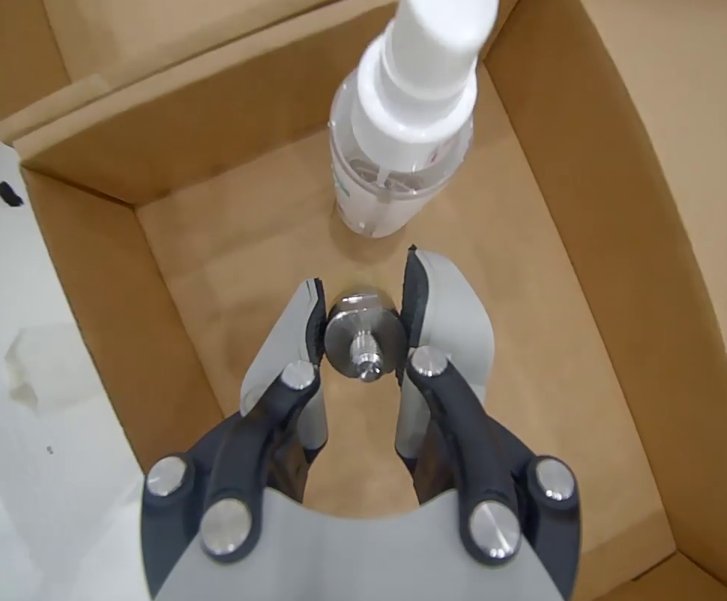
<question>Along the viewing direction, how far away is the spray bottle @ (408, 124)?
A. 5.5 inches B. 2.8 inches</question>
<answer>B</answer>
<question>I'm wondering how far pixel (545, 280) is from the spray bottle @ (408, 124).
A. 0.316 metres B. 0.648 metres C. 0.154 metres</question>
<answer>C</answer>
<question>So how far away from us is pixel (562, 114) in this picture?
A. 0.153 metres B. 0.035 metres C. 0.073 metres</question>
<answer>A</answer>
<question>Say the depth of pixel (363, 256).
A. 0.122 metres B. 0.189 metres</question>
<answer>B</answer>
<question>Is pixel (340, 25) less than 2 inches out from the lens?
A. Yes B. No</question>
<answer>B</answer>
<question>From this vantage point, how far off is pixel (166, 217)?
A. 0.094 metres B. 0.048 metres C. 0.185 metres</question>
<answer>C</answer>
